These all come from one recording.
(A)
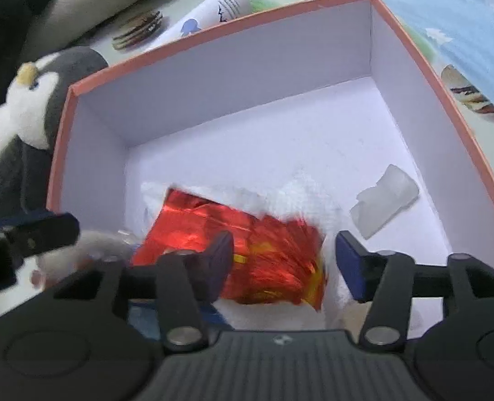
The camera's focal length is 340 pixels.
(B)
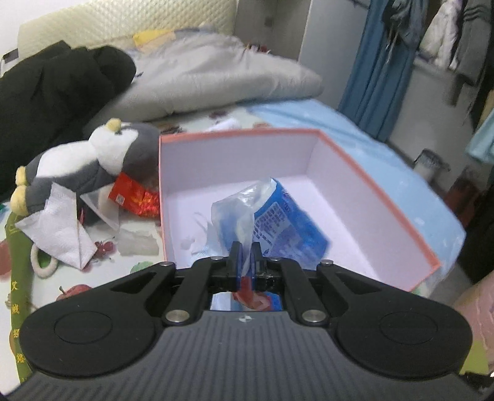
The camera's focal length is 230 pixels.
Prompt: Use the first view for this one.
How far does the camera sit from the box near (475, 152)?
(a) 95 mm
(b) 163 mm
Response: b

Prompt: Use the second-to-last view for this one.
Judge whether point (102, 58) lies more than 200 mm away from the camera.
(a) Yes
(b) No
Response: a

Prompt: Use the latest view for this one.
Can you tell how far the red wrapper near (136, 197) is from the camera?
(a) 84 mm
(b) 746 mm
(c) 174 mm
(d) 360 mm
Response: d

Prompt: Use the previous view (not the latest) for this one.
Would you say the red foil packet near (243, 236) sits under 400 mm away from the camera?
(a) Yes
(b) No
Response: a

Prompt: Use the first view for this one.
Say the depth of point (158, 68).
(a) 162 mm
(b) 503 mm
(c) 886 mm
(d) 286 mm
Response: d

